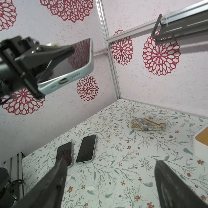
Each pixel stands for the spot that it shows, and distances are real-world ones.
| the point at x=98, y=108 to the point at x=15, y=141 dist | 522 mm |
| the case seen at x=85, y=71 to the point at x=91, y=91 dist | 725 mm |
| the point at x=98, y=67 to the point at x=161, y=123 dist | 567 mm |
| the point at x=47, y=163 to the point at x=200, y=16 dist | 806 mm |
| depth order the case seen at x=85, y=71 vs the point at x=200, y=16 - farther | the point at x=200, y=16 |
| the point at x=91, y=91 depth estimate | 855 mm |
